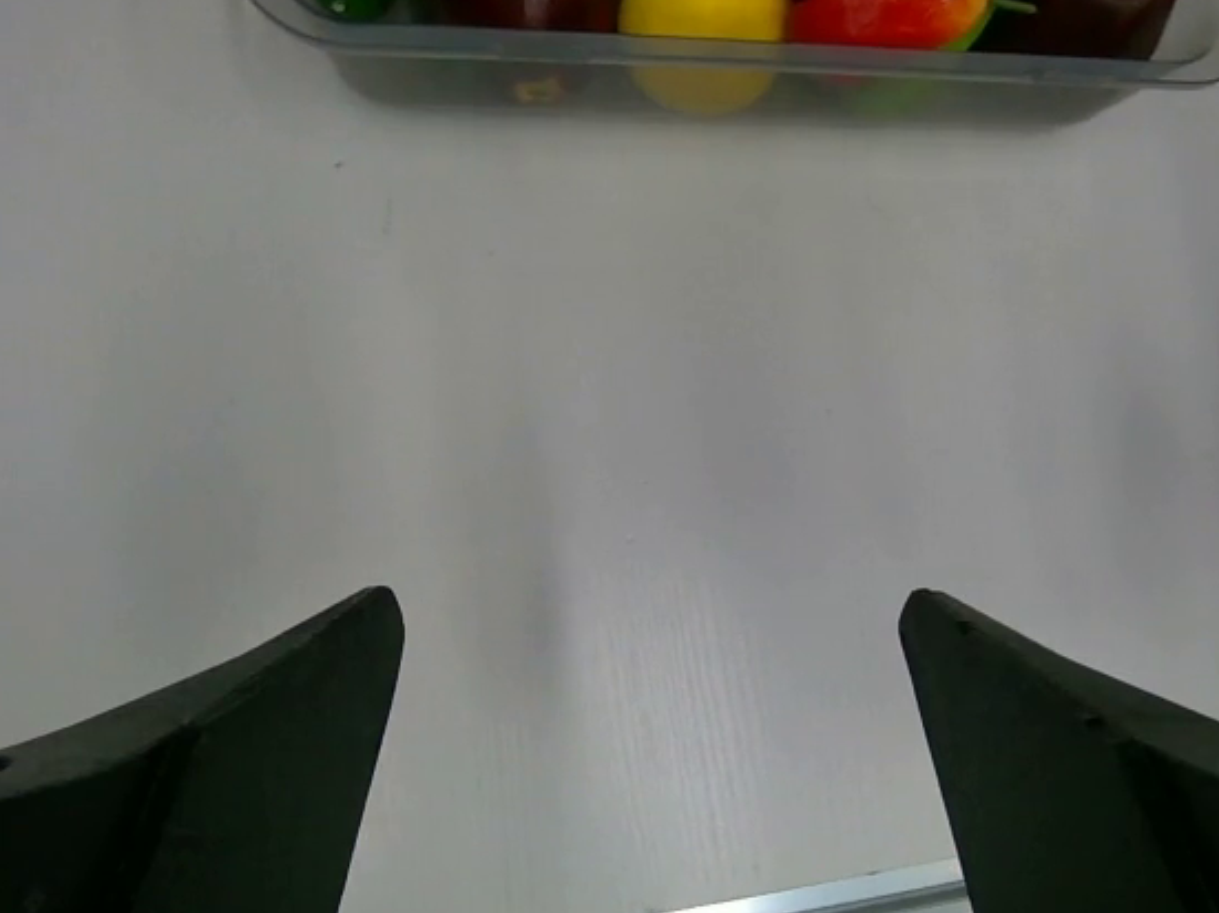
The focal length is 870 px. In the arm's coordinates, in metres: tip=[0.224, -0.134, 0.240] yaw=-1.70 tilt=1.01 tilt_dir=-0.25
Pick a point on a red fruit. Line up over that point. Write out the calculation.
Red fruit: at (846, 5)
Going straight down, the gripper lands at: (560, 617)
Gap right in the image ~ 0.101 m
Gap up in the image ~ 0.245 m
Image right, in the arm's axes = (cos(yaw), sin(yaw)) = (cos(-1.70), sin(-1.70)) = (-0.129, -0.992)
Image up, in the arm's axes = (-sin(yaw), cos(yaw)) = (0.992, -0.129)
Move = gap right * image right + gap up * image up = 0.101 * (-0.129, -0.992) + 0.245 * (0.992, -0.129) = (0.230, -0.132) m
Target = tip + move = (0.224, -0.134) + (0.230, -0.132) = (0.454, -0.266) m
Distance to move = sqrt(0.230**2 + (-0.132)**2) = 0.265 m
Lined up to begin with (within 0.02 m)? 0.265 >= 0.02, so no
